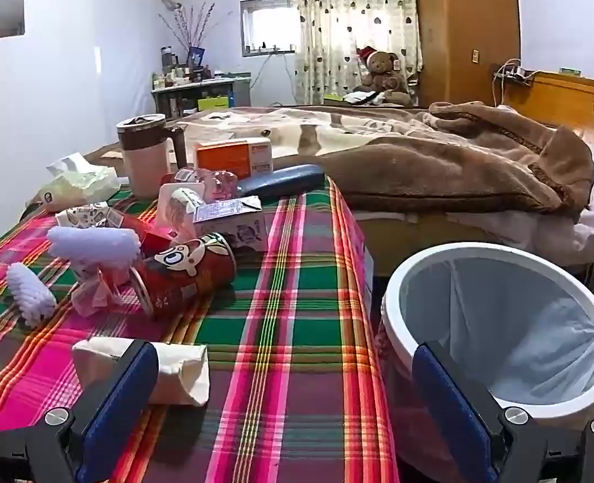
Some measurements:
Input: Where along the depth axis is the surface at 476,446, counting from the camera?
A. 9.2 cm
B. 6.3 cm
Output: B.
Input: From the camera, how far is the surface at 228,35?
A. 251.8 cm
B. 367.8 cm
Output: A.
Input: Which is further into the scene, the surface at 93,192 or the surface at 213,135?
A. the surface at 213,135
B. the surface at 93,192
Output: A.
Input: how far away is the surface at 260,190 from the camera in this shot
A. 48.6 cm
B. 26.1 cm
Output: A.
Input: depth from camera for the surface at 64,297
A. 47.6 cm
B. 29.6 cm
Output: B.
